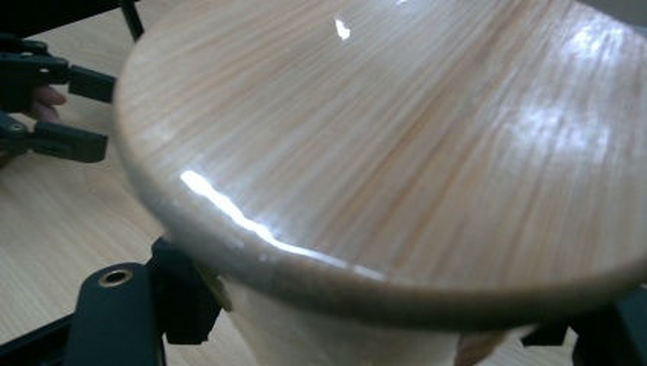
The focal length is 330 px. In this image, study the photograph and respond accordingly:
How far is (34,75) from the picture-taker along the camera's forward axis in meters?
0.221

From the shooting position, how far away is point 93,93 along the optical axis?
0.803ft

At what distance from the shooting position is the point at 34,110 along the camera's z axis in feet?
0.765

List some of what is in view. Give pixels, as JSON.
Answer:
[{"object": "wooden lid", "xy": [397, 144]}]

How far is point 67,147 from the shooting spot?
0.189m
